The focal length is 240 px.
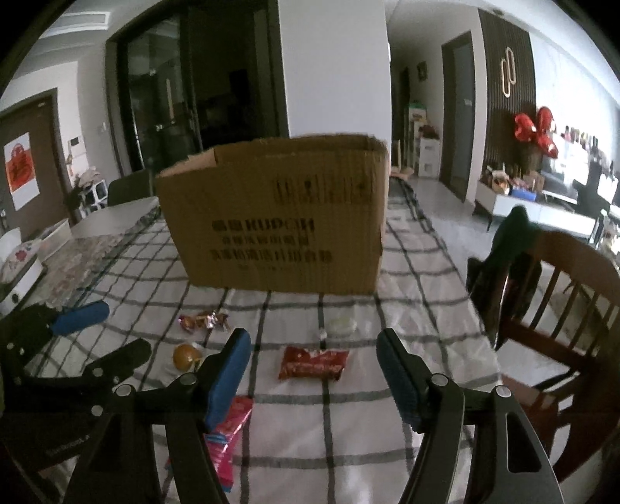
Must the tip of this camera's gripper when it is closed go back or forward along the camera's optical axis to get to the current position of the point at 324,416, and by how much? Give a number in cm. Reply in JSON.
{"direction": "forward", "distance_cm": 2.5}

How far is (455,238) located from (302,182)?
1908 millimetres

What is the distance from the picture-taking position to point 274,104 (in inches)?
48.15

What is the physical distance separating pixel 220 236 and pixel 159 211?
48.9 centimetres

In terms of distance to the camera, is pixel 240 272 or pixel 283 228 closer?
pixel 283 228

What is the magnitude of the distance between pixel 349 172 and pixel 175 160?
6.281 feet

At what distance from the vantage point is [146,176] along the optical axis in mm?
745

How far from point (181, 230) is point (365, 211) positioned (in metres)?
0.192

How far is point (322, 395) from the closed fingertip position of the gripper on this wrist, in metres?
0.076

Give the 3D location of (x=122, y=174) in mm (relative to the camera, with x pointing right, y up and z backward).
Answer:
(-1678, 813, -1476)

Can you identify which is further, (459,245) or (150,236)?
(459,245)

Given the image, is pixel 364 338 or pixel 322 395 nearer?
pixel 322 395

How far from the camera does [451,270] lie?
270 millimetres

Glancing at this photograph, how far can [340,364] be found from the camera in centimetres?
17.5

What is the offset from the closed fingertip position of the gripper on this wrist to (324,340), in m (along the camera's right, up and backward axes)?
(0.009, -0.031, -0.084)

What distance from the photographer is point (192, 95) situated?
119.4 centimetres

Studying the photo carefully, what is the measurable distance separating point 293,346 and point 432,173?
11.797 ft

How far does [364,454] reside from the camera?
124mm

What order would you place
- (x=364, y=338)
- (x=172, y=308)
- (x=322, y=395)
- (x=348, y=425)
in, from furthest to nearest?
(x=172, y=308) > (x=364, y=338) > (x=322, y=395) > (x=348, y=425)

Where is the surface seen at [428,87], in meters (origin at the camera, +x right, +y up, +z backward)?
(1.831, 2.850, -2.676)

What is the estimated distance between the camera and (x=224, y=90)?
123.3cm

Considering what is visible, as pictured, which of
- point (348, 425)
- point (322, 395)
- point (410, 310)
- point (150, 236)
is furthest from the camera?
point (150, 236)

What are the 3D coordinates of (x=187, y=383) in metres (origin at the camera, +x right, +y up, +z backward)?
(-0.044, -0.041, -0.068)

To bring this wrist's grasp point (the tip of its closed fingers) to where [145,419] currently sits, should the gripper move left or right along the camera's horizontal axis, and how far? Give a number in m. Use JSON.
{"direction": "left", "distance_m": 0.056}

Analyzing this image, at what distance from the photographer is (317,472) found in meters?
0.118

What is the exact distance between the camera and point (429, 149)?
111.03 inches

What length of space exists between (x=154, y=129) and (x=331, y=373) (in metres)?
2.096
